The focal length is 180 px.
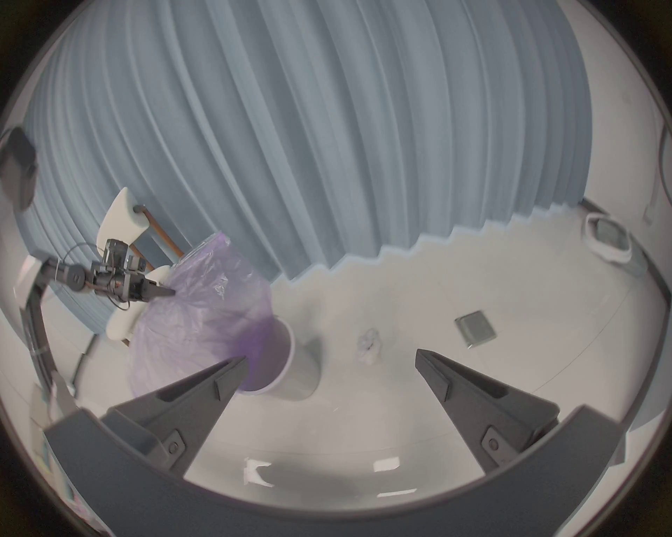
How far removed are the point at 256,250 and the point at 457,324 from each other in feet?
3.04

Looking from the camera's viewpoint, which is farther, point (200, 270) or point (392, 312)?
point (392, 312)

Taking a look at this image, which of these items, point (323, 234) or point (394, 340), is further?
point (323, 234)

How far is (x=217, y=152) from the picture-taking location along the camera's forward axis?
1.654ft

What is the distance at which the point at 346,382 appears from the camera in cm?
51.7

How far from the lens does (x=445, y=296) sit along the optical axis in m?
0.62

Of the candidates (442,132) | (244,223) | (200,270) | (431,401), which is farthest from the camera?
(244,223)

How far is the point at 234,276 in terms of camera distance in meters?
0.36

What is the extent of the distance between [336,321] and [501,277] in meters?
0.71

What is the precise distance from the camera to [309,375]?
48.4cm

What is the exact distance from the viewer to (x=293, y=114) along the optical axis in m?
0.51

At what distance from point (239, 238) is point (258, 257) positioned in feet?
0.48

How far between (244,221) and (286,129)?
1.477 ft

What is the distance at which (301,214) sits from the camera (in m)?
0.75

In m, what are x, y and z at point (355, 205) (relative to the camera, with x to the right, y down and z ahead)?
(0.085, -0.258, 0.716)

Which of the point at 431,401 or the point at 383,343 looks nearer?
the point at 431,401

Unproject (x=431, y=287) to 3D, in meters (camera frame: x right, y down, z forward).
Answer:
(0.389, 0.073, 0.673)

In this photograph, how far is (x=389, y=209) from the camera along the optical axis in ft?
2.49

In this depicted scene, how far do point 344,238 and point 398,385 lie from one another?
2.189ft

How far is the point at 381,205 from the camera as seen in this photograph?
75.3 centimetres

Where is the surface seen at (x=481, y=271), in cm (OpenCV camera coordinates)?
(61.8, 0.9, 63.7)

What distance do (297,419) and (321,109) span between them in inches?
39.79

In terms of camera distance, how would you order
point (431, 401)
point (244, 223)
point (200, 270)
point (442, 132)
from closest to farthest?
point (200, 270), point (431, 401), point (442, 132), point (244, 223)
